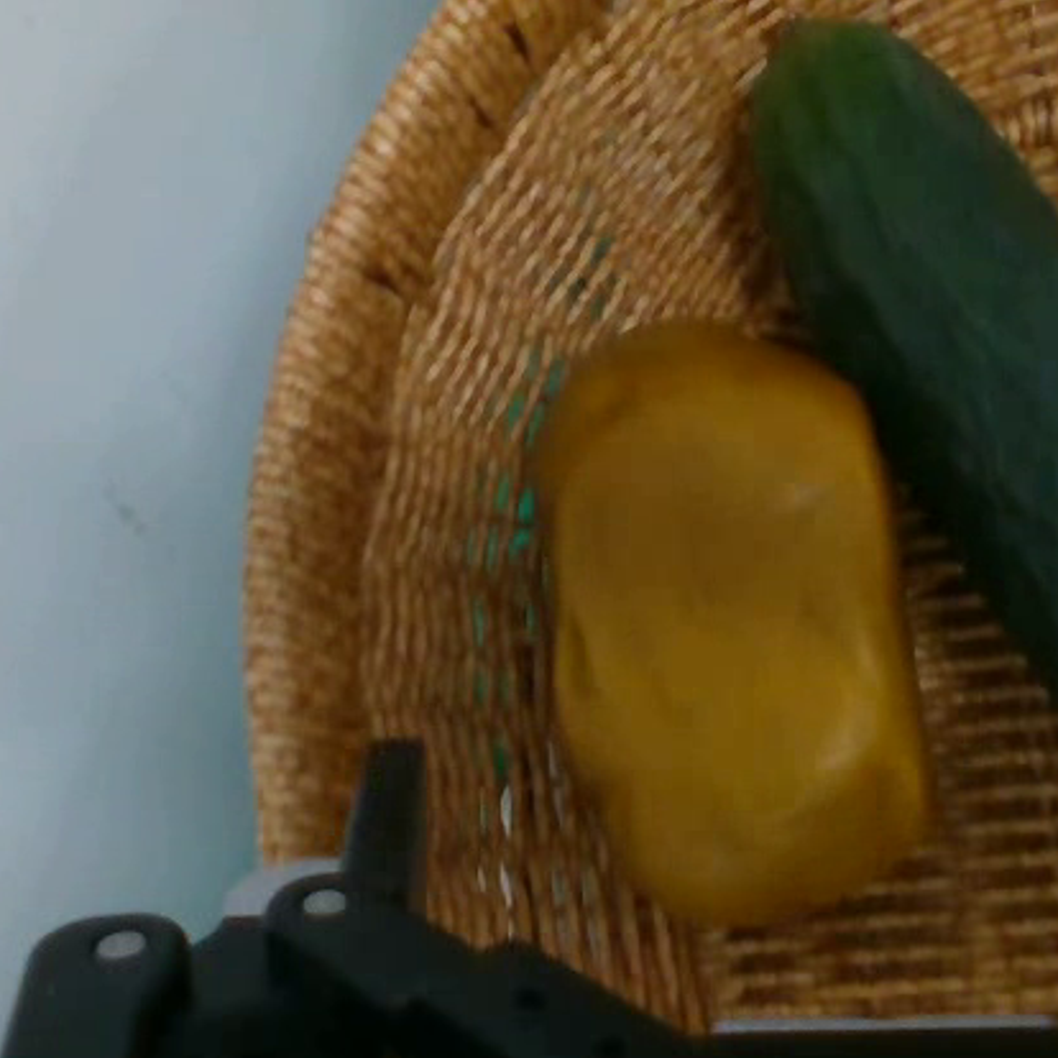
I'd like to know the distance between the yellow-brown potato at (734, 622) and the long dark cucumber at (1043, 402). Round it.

Straight line: 5 centimetres.

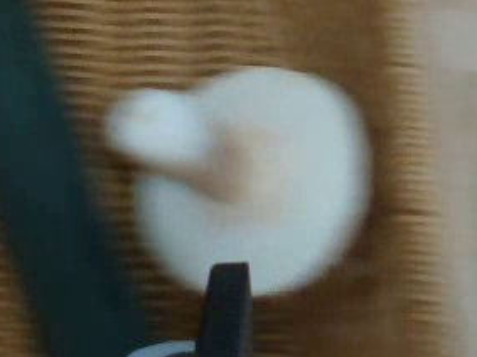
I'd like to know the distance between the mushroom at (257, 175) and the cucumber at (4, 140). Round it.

Straight line: 8 centimetres.

